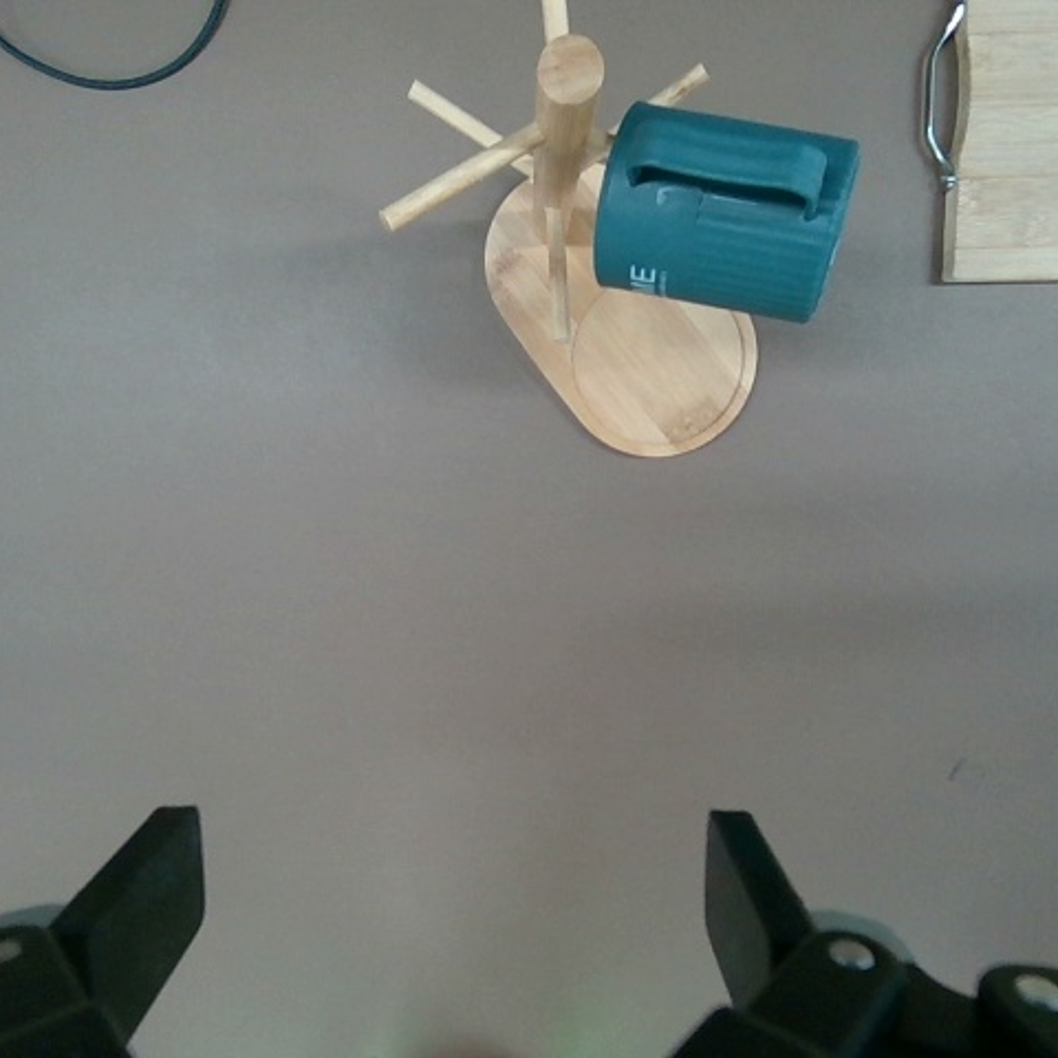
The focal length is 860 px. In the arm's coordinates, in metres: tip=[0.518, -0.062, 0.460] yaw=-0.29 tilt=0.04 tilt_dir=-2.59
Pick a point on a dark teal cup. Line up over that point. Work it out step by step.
Dark teal cup: at (721, 210)
Spot straight below the gripper: (511, 547)
Gap right in the picture ≈ 0.093 m
Gap up in the picture ≈ 0.169 m
Picture right, in the arm's axes = (cos(yaw), sin(yaw)) = (cos(-0.29), sin(-0.29)) = (0.958, -0.286)
Picture up, in the arm's axes = (-sin(yaw), cos(yaw)) = (0.286, 0.958)
Move = gap right × picture right + gap up × picture up = 0.093 × (0.958, -0.286) + 0.169 × (0.286, 0.958) = (0.137, 0.135) m
Goal = tip + move = (0.518, -0.062) + (0.137, 0.135) = (0.655, 0.073) m
Distance to move = √(0.137² + 0.135²) = 0.192 m
Lined up already (within 0.02 m)? 0.192 ≥ 0.02, so no
